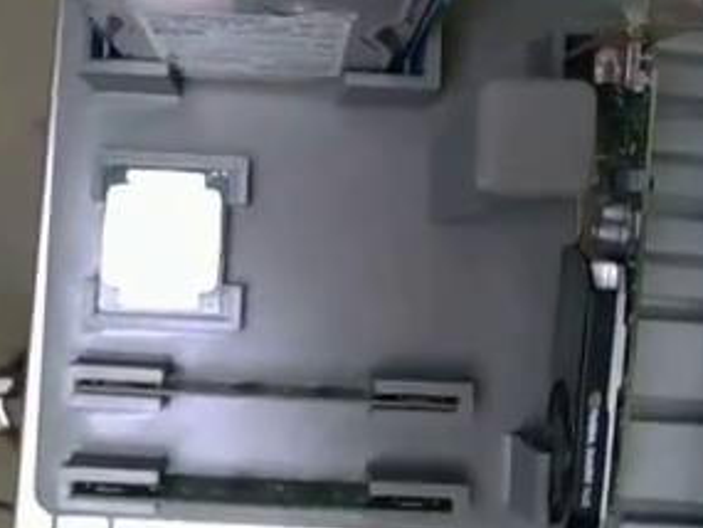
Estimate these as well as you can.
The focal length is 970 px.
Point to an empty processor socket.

The camera can't see the empty processor socket from here.

Find any ram. Give the pixel, then the depth in cm.

267,487, 36.2 centimeters

Guess how far the grey tray at 329,289 is from the lens. In cm, please.

About 36.8 centimeters

